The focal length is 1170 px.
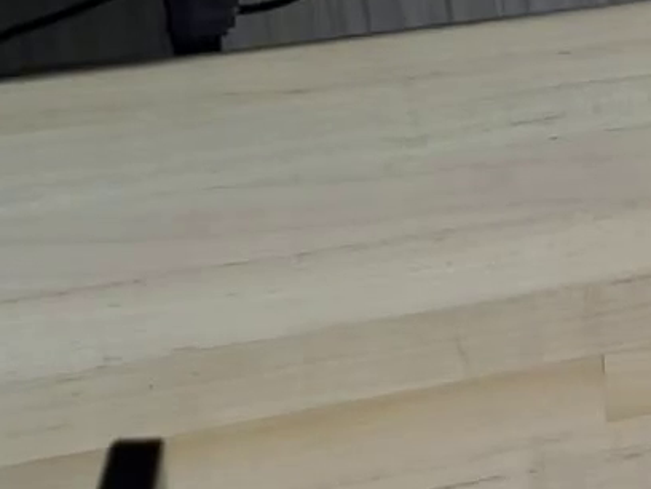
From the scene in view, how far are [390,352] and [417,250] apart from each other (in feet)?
0.15

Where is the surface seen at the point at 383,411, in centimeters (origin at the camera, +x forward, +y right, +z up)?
(52.0, 2.6, -7.5)

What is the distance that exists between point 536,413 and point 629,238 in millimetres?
90

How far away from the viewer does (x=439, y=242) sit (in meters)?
0.52

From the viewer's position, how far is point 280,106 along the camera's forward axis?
0.49m

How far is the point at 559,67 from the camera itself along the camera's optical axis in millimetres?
527

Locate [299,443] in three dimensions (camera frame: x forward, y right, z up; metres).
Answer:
(0.510, -0.012, -0.088)

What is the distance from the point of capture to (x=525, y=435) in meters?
0.54

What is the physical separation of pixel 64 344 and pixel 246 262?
8.3 centimetres

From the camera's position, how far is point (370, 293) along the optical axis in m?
0.51

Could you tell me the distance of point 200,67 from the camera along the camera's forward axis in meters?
0.48

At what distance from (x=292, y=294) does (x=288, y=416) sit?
0.05 m

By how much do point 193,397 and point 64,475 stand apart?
0.06m

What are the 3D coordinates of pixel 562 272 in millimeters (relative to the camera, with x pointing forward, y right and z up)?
(538, 107, -14)

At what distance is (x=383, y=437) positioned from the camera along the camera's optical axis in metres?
0.52

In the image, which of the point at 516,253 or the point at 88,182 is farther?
the point at 516,253

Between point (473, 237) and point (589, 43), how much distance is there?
9.8 centimetres

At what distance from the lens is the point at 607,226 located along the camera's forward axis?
21.33 inches

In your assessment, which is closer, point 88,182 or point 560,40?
point 88,182

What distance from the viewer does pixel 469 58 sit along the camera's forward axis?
516 mm
